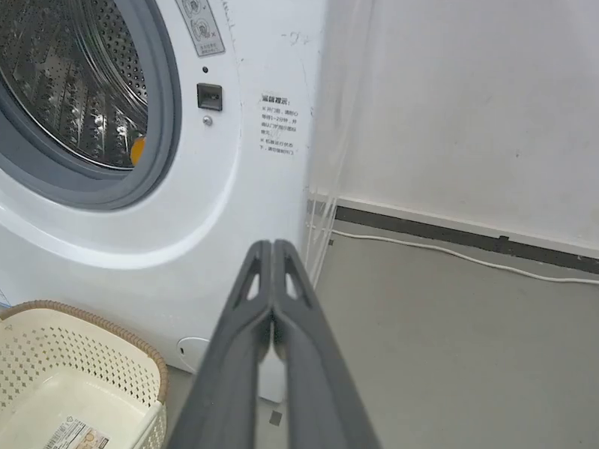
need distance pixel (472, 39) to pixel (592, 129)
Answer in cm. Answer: 29.2 centimeters
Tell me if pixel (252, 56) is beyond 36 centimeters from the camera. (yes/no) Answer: no
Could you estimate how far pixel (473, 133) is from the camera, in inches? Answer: 31.0 inches
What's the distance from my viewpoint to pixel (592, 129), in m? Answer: 0.736 meters
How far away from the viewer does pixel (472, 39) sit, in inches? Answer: 27.3 inches
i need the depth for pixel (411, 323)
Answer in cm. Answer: 75.0 centimeters
